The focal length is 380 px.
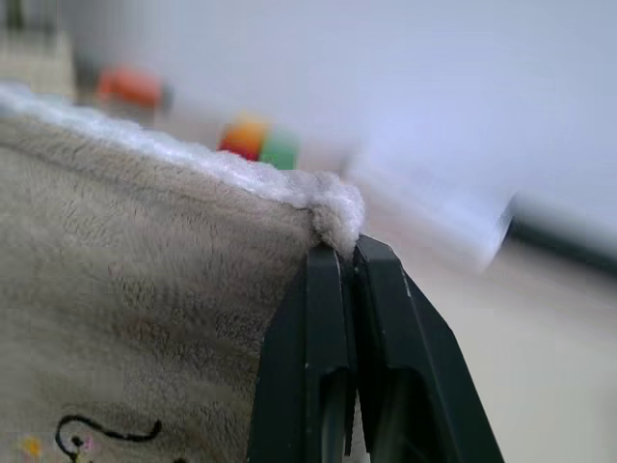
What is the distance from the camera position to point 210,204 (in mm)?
96

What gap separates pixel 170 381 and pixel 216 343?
14 millimetres

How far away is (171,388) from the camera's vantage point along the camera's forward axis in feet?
0.301

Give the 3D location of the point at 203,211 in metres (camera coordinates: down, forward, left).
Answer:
(-0.005, 0.096, 0.025)

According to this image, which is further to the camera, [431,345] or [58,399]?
[58,399]

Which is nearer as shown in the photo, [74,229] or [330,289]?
[330,289]

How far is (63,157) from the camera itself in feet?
0.320

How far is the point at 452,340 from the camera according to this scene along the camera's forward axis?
6.5 centimetres

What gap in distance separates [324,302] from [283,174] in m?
0.045

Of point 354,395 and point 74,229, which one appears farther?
point 74,229

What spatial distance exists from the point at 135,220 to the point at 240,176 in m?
0.029

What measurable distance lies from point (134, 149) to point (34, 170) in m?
0.029

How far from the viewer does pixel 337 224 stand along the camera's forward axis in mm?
87

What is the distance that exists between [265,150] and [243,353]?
1.090 ft

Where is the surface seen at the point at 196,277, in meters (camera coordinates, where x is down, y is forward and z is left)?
(0.011, 0.096, 0.027)

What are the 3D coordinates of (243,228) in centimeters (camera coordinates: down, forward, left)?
(-0.1, 9.6, 1.5)

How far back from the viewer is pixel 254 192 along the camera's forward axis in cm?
9.5

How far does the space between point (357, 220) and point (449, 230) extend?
359 millimetres

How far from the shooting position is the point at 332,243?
0.280 feet

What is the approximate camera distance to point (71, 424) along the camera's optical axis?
9.7cm

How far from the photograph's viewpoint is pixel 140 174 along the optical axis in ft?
0.313
